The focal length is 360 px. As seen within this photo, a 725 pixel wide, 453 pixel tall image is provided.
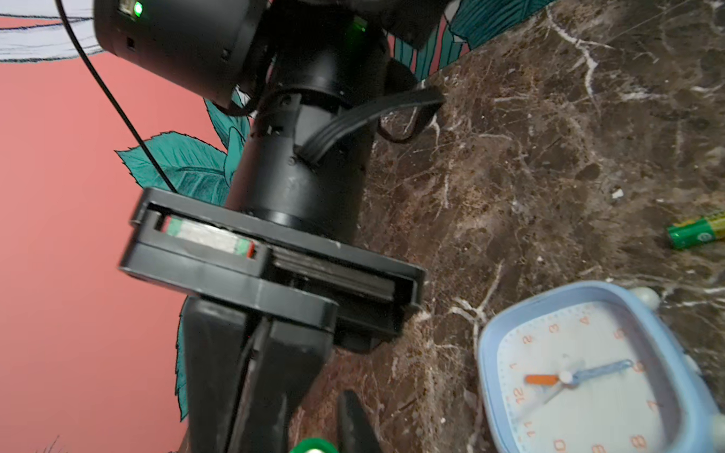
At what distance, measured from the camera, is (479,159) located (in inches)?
15.88

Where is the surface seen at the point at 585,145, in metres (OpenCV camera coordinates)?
(0.184, -0.065, 0.333)

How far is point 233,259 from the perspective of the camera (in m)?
0.109

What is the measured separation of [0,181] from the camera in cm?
37.6

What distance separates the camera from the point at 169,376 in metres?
0.479

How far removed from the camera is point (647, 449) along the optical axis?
0.588ft

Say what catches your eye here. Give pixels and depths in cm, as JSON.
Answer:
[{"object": "blue clock", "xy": [594, 394], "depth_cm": 20.0}]

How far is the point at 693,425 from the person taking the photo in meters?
0.165

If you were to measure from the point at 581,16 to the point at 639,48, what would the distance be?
10.5 cm

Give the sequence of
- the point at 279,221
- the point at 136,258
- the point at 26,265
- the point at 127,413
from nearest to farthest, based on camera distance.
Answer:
1. the point at 136,258
2. the point at 279,221
3. the point at 26,265
4. the point at 127,413

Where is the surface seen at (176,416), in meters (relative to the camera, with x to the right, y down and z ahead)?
(-0.257, 0.244, 0.475)

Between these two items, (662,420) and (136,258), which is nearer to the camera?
(136,258)

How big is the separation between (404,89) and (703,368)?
0.657 feet

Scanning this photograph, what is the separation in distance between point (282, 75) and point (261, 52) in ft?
0.054

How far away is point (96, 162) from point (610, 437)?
598mm

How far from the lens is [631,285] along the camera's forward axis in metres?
0.253

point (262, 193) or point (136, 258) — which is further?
point (262, 193)

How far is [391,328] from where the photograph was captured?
13.4cm
